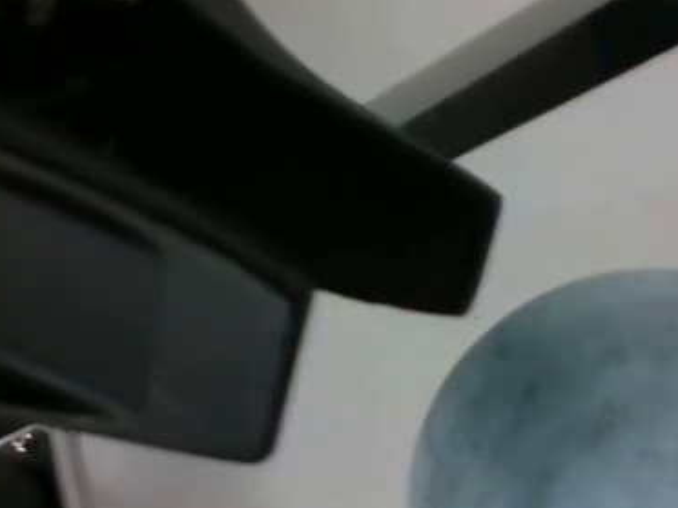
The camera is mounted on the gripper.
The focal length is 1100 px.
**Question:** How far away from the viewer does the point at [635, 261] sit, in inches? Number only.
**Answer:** 20.4

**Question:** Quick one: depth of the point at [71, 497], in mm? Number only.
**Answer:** 552

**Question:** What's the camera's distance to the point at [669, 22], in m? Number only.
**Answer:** 0.660

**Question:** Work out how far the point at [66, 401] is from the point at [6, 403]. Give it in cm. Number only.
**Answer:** 0.6

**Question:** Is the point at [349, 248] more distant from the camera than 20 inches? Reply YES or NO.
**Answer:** NO

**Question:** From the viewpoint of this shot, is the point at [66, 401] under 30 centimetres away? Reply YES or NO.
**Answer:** YES

